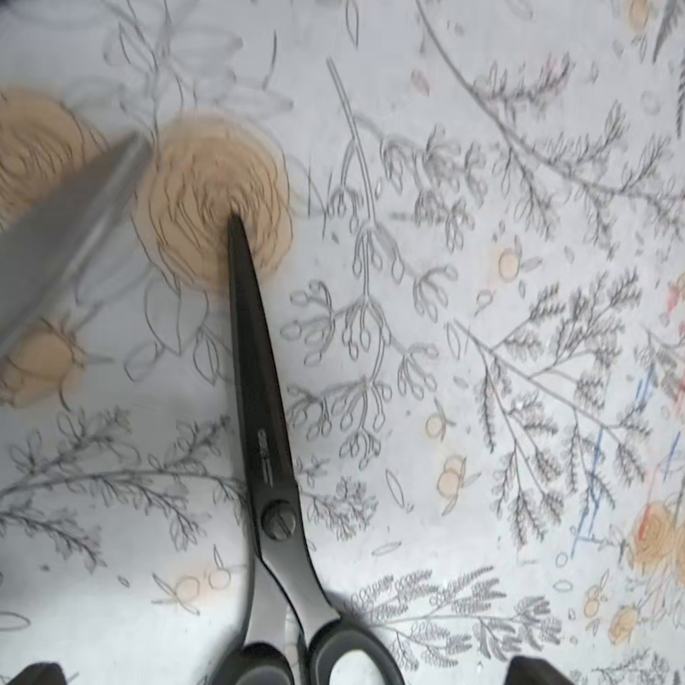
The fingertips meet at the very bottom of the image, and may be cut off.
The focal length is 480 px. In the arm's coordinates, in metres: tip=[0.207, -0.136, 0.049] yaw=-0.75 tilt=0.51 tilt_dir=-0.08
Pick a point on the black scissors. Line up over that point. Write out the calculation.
Black scissors: pixel (252, 671)
Where the gripper would land: (217, 581)
Error right in the picture ~ 0.007 m
Error up in the picture ~ -0.022 m
Picture right, in the arm's axes = (cos(yaw), sin(yaw)) = (cos(-0.75), sin(-0.75)) = (0.732, -0.682)
Picture up, in the arm's axes = (-sin(yaw), cos(yaw)) = (0.682, 0.732)
Move = error right * picture right + error up * picture up = 0.007 * (0.732, -0.682) + (-0.022) * (0.682, 0.732) = (-0.010, -0.021) m
Target = tip + move = (0.207, -0.136) + (-0.010, -0.021) = (0.197, -0.157) m
Length of the move = sqrt((-0.010)**2 + (-0.021)**2) = 0.023 m
Already lined up (within 0.02 m)? 0.023 >= 0.02, so no
